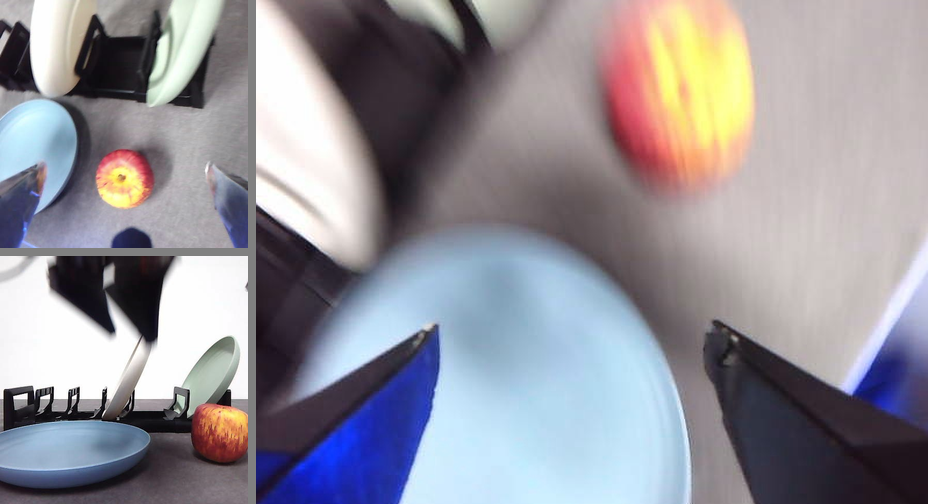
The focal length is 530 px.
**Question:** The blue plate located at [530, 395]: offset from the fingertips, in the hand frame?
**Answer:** 0.022 metres left; 0.099 metres down; 0.107 metres forward

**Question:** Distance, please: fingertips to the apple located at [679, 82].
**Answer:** about 0.144 metres

